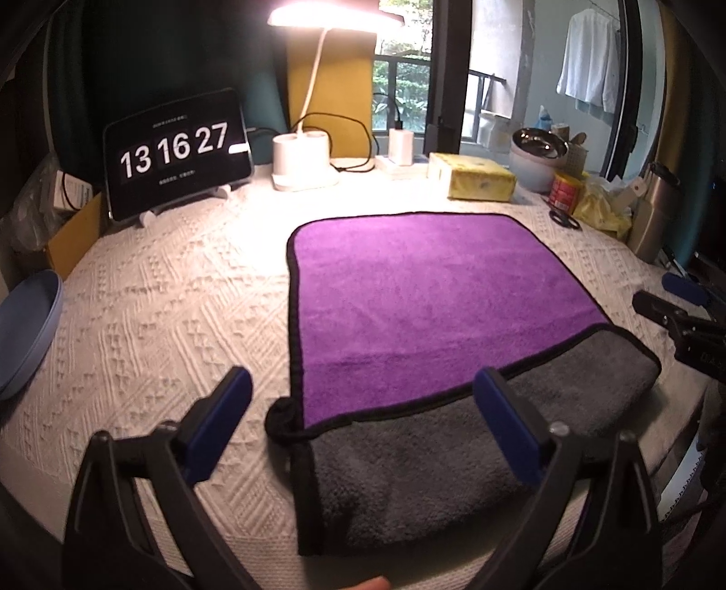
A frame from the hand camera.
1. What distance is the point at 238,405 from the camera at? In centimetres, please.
Looks like 9.5 centimeters.
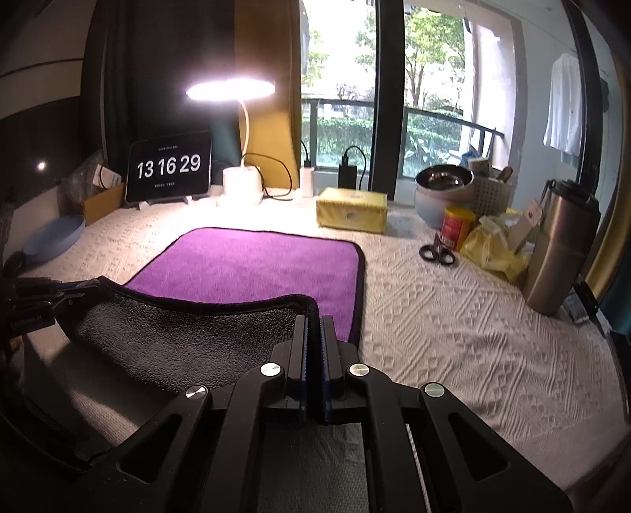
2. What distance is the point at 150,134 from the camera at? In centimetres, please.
Looks like 53.6 centimeters.
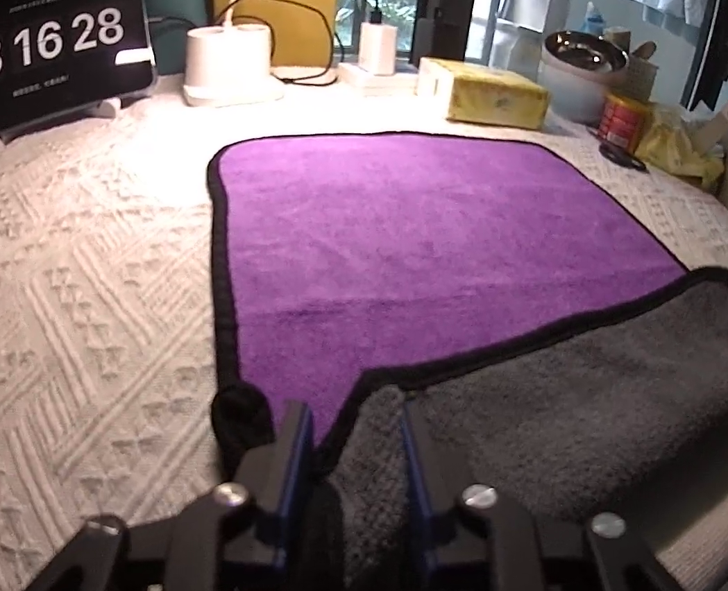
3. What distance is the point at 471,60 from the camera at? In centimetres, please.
Looks like 217.1 centimeters.
